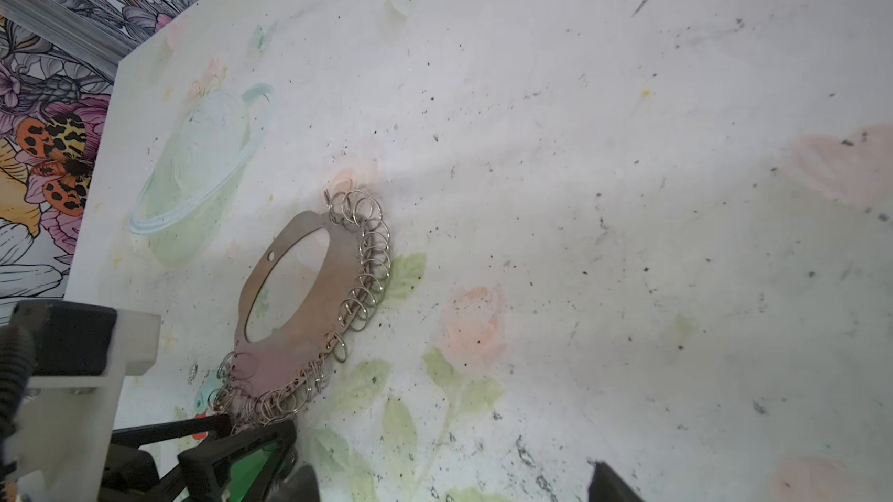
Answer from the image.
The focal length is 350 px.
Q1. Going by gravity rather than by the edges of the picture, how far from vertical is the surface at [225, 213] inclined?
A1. 90 deg.

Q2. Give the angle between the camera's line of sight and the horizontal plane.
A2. 57 deg.

